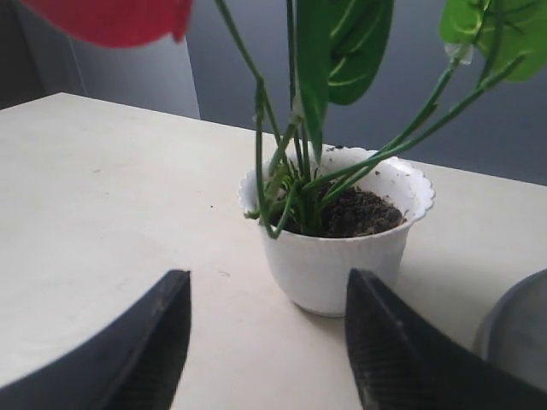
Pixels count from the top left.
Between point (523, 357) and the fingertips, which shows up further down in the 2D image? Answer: Point (523, 357).
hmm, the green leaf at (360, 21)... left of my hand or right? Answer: Right.
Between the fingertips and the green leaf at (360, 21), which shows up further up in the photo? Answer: The green leaf at (360, 21).
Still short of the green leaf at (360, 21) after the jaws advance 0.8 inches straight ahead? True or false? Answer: True.
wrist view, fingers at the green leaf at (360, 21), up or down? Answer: Up.
